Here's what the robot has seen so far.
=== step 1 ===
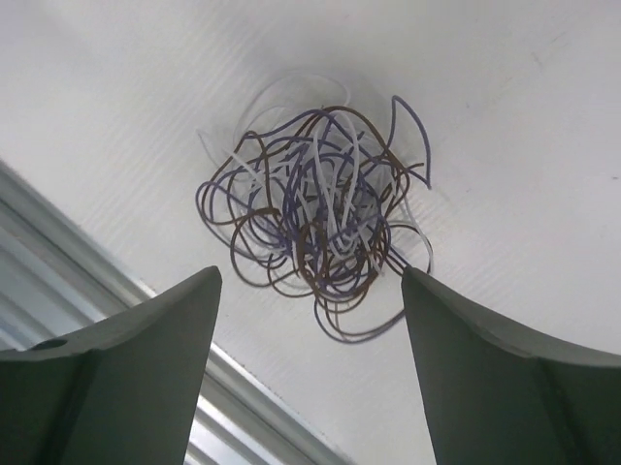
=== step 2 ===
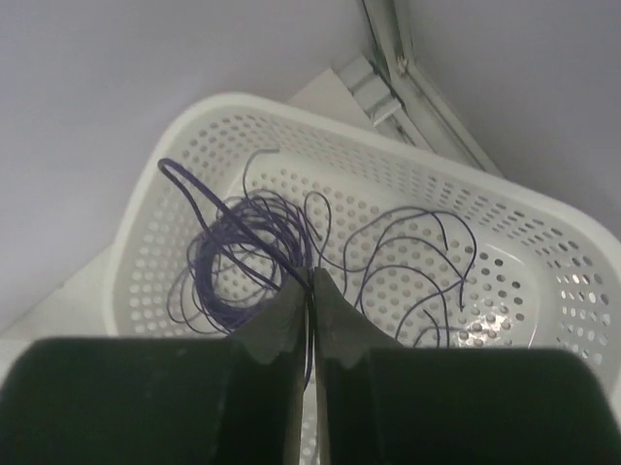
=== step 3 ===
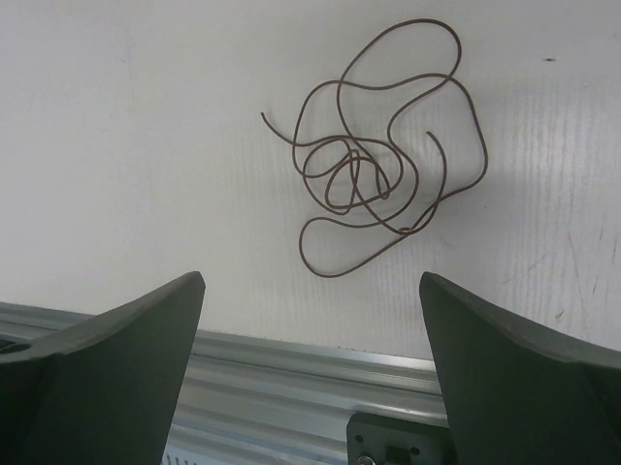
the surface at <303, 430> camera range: 304 millimetres
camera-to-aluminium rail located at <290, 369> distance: 301 millimetres
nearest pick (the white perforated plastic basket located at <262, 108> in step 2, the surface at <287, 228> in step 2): the white perforated plastic basket located at <262, 108> in step 2
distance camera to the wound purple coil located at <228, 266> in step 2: 380 millimetres
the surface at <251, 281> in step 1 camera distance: 251 millimetres
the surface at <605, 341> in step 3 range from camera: 213 millimetres
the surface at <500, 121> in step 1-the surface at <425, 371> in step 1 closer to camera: the surface at <425, 371> in step 1
